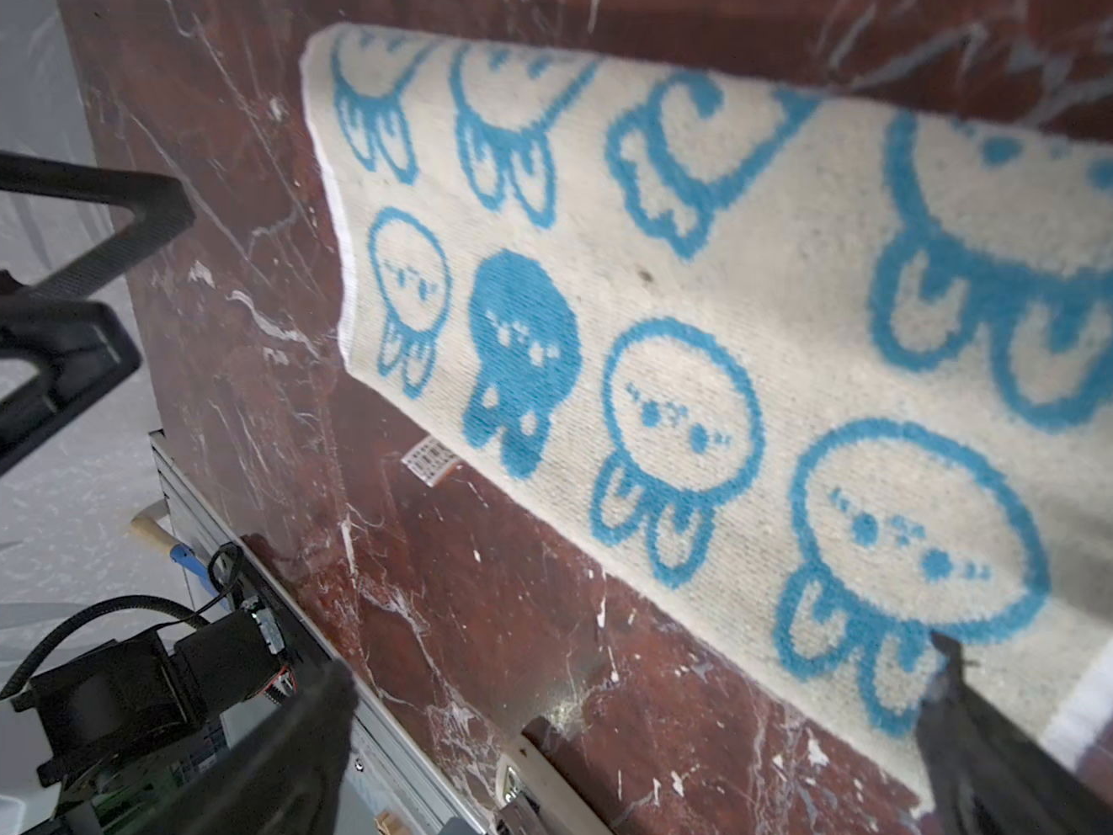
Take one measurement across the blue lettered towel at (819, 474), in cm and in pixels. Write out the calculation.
Physical span: about 12.5 cm
Edge pixels: (780, 696), (886, 105)
Apparent span = sqrt((886 - 780)^2 + (696 - 105)^2) = 600 px
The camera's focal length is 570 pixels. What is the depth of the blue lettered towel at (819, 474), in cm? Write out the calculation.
Depth = focal length * physical span / apparent span = 570 * 12.5 / 600 = 11.9 cm
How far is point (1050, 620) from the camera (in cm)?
10.6
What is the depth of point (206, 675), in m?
0.428
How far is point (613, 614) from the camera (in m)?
0.207
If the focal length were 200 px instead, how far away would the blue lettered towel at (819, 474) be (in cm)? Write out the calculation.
Depth = focal length * physical span / apparent span = 200 * 12.5 / 600 = 4.2 cm
